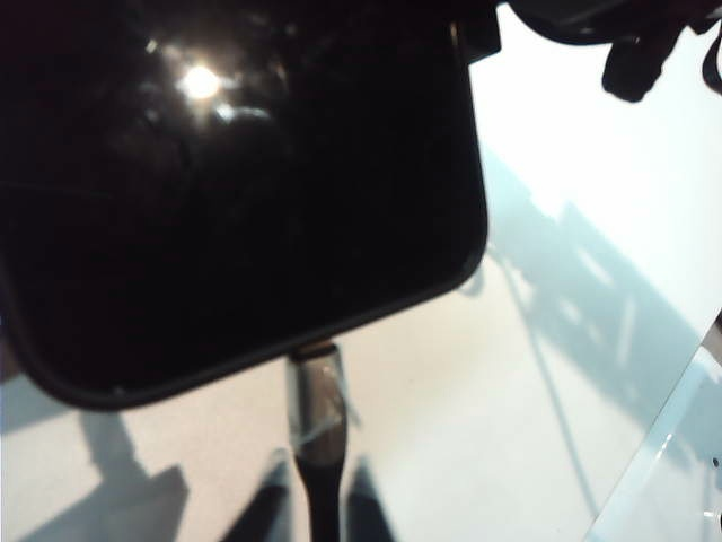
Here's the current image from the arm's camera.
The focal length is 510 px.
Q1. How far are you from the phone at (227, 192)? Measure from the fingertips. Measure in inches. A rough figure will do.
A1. 2 inches.

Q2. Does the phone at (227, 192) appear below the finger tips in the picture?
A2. No.

